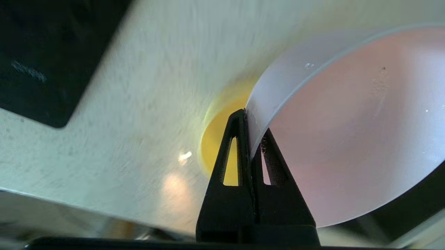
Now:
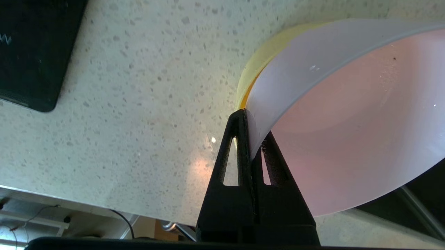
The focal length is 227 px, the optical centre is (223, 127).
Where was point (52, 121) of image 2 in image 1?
[60, 136]
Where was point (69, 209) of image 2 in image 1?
[23, 227]
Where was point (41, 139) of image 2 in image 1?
[48, 149]
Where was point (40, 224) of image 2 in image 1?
out of view
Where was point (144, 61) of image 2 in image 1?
[140, 94]
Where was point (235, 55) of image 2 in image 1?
[206, 93]
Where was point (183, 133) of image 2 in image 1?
[163, 148]
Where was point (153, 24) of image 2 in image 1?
[149, 70]
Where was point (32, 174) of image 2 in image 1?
[33, 178]
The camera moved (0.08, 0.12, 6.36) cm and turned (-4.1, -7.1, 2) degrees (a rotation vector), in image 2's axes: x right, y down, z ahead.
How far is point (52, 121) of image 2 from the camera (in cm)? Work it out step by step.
In image 1: (60, 136)
Lens distortion: small
Without the rotation = (60, 136) rotated by (4.1, 7.1, -2) degrees = (100, 124)
Parallax in x = 100 − 52 = 48 px
Pixels from centre = 100 − 223 = -123 px
Depth = (focal length × move right − pixels from centre × move ahead) / parallax = (227 × 0.08 − (-123) × 6.36) / 48 = (18.16 − (-782.28)) / 48 = 800.44 / 48 = 16.7 cm
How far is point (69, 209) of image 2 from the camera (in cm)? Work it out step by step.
In image 1: (23, 227)
Lens distortion: small
Without the rotation = (23, 227) rotated by (4.1, 7.1, -2) degrees = (76, 206)
Parallax in x = 76 − 69 = 7 px, too small to triangulate
Depth by eye ≈ 134.9 cm
